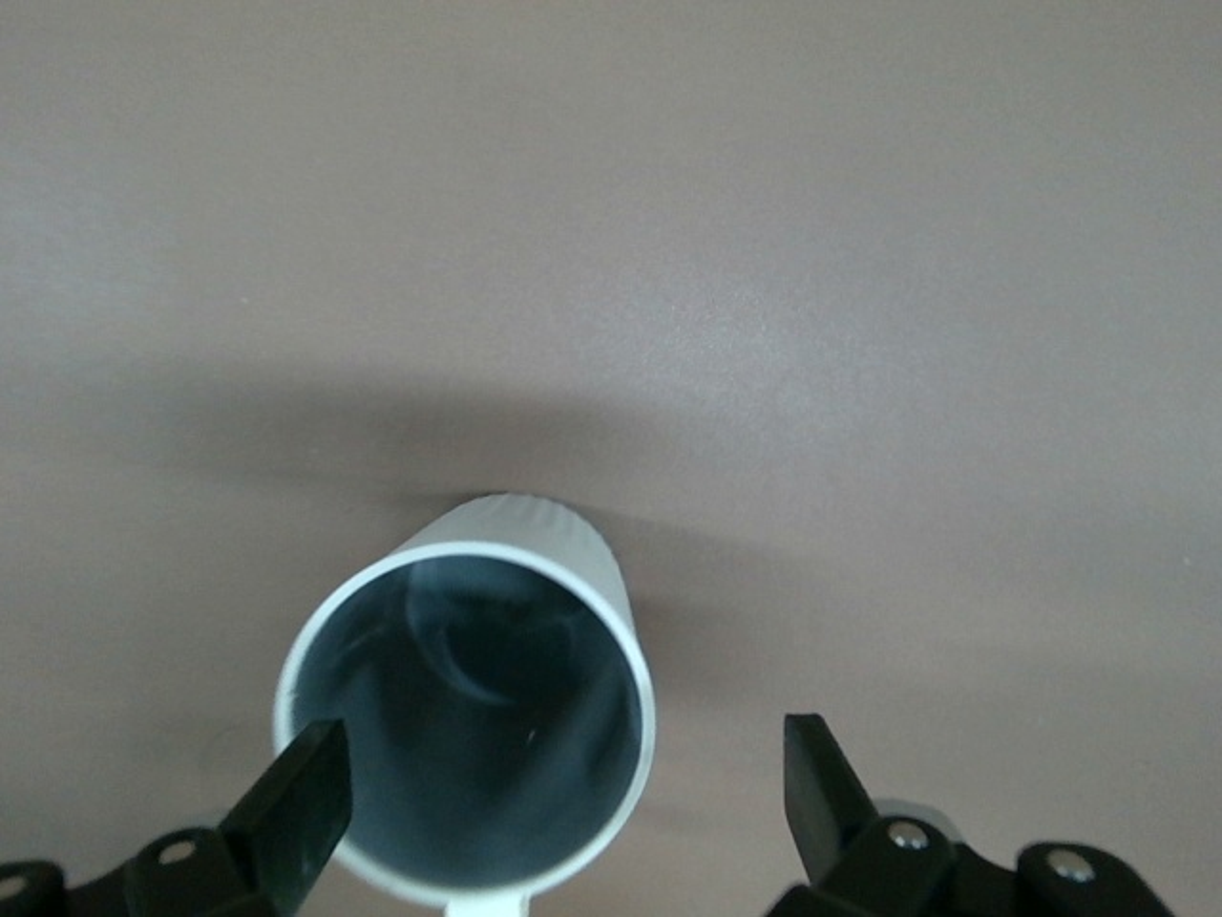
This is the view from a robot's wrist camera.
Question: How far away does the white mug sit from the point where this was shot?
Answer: About 247 mm.

